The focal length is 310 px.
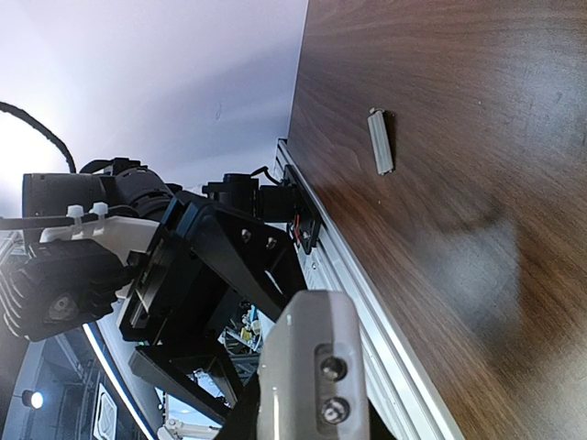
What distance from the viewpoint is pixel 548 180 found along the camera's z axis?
12.0 cm

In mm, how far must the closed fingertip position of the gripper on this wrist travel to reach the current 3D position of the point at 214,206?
84

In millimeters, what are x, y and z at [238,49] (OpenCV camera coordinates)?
(-114, -325, 534)

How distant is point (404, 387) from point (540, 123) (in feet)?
0.748

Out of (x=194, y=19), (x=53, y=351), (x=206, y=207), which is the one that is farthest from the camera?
(x=53, y=351)

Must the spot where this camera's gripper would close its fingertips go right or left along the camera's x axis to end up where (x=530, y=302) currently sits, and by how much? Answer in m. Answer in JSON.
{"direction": "right", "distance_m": 0.122}

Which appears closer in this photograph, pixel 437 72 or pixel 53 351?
pixel 437 72

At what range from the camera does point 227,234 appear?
0.133 m

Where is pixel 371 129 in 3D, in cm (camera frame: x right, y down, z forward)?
(6.9, -8.4, 28.1)

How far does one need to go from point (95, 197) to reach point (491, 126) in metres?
0.255

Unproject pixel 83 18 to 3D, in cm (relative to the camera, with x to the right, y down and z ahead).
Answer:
(-42.3, -39.2, 42.1)

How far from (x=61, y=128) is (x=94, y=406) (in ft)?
15.301

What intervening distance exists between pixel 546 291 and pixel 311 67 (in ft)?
1.521

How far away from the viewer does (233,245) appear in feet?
0.432

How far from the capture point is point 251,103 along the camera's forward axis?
60.4 centimetres

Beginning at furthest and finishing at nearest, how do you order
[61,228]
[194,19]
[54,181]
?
[194,19] > [54,181] > [61,228]

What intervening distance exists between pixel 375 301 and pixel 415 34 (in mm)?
244

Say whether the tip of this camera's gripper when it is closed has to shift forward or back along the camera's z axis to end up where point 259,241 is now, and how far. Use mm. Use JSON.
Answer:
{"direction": "forward", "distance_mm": 68}

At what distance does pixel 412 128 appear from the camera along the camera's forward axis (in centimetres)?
23.3

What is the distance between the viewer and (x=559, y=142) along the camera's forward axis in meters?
0.112

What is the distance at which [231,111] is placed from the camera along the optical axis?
0.606m

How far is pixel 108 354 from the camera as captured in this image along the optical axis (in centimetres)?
372.0

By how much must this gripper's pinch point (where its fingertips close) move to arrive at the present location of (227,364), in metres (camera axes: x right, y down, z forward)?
(-0.045, 0.036, 0.083)

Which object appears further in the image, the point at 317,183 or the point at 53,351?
the point at 53,351

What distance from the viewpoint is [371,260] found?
302 millimetres

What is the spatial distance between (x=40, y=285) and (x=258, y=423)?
3.38 inches

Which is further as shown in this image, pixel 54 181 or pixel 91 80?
pixel 91 80
